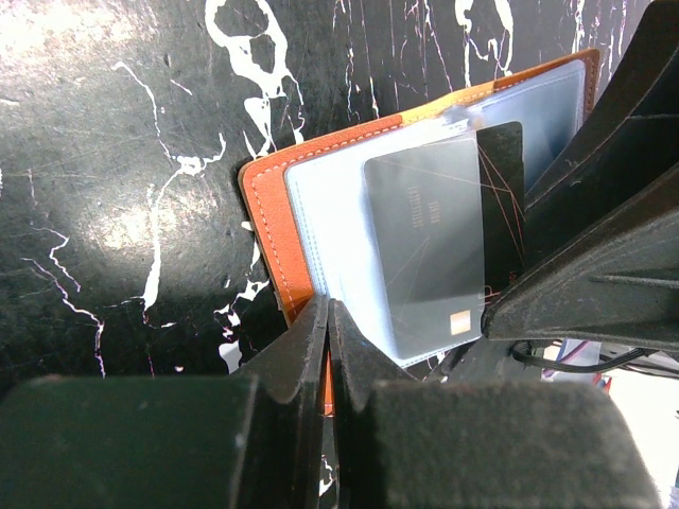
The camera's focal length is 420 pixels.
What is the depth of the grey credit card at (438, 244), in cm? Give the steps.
Actual span ≈ 5.3 cm
Edge pixels: (380, 255), (521, 229)
Apparent span = √((521 - 380)² + (255 - 229)²) = 143 px
Depth = focal length × actual span / apparent span = 420 × 5.3 / 143 = 15.6 cm
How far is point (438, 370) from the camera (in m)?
0.25
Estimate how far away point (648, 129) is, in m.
0.14
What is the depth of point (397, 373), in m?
0.08
